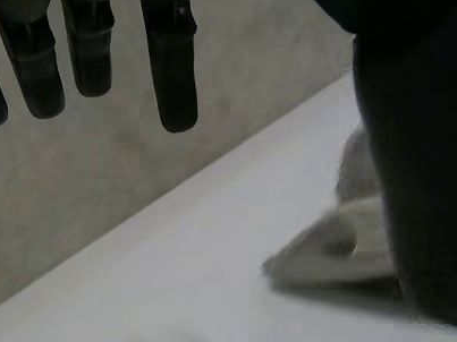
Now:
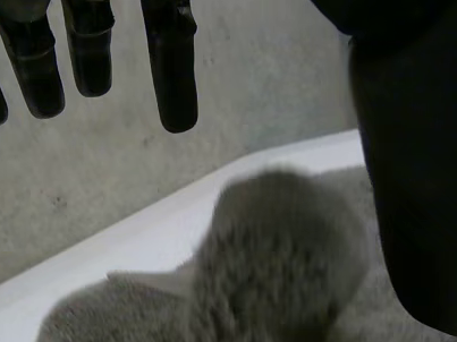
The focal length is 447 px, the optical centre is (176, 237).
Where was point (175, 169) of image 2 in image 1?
[324, 64]
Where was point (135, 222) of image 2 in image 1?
[297, 117]
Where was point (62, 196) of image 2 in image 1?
[226, 99]
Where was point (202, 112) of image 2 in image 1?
hidden
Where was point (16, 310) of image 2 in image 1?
[224, 191]
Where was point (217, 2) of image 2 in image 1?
out of view
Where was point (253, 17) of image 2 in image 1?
out of view
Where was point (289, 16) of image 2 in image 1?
out of view
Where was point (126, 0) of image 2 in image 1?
out of view
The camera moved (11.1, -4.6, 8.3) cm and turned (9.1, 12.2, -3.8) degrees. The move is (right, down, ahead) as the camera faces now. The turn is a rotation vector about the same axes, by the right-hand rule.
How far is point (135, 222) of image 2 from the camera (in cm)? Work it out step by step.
In image 1: (297, 117)
Lens distortion: small
Corrected for the turn = (297, 117) rotated by (-9.1, -12.2, 3.8) degrees = (202, 198)
Shift in x = 202 - 135 = 67 px
Pixels from centre = 202 - 176 = 26 px
Depth = (focal length * move right - pixels from centre * move ahead) / shift = (447 * 11.1 - 26 * 8.3) / 67 = (4961.7 - 215.8) / 67 = 4745.9 / 67 = 70.8 cm
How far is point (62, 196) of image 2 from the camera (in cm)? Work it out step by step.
In image 1: (226, 99)
Lens distortion: small
Corrected for the turn = (226, 99) rotated by (-9.1, -12.2, 3.8) degrees = (137, 175)
Shift in x = 137 - 62 = 75 px
Pixels from centre = 137 - 176 = -39 px
Depth = (focal length * move right - pixels from centre * move ahead) / shift = (447 * 11.1 - (-39) * 8.3) / 75 = (4961.7 - (-323.7)) / 75 = 5285.4 / 75 = 70.5 cm
